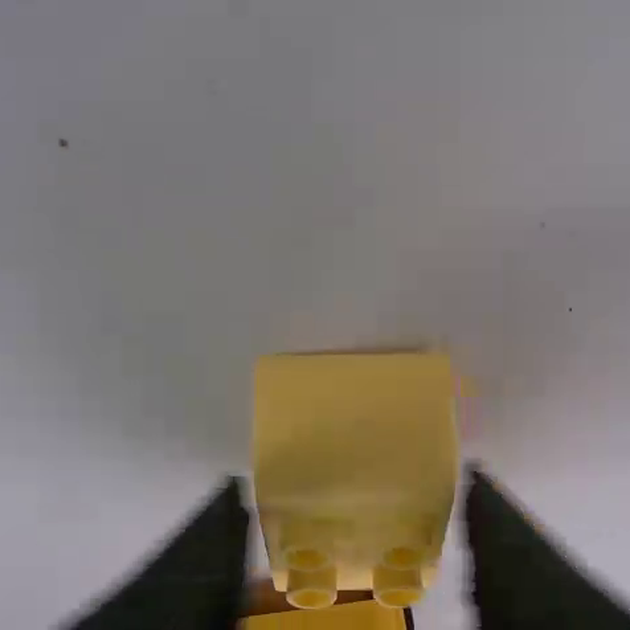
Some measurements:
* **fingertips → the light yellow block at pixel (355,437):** 2.0 centimetres
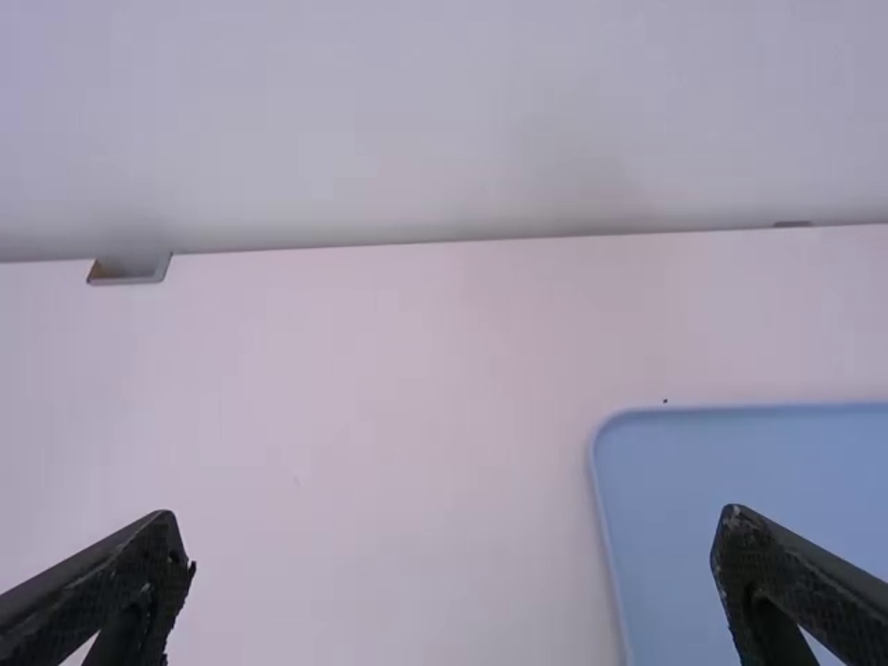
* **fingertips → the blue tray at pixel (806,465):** 33.4 centimetres
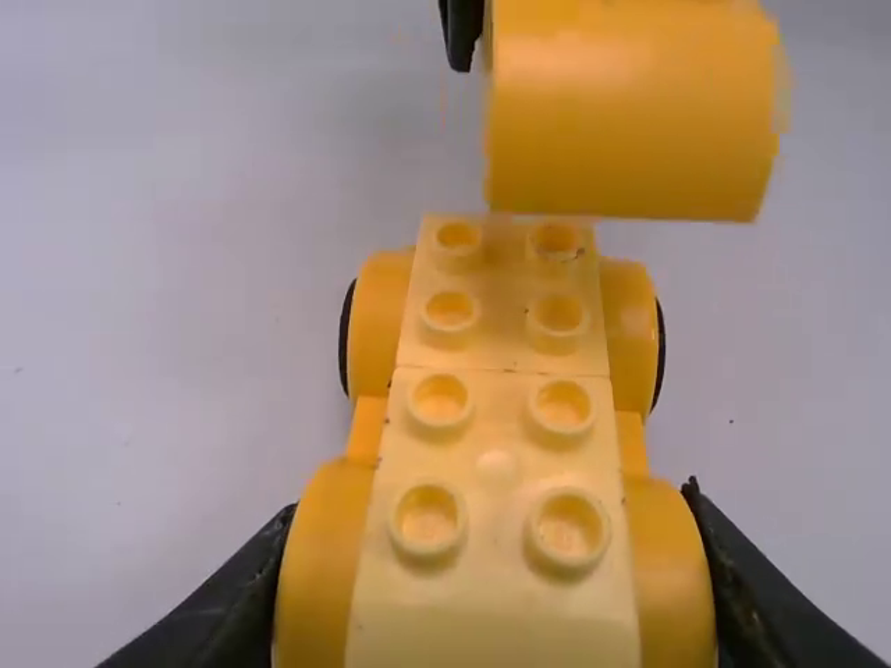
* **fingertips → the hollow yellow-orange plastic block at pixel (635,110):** 7.2 centimetres
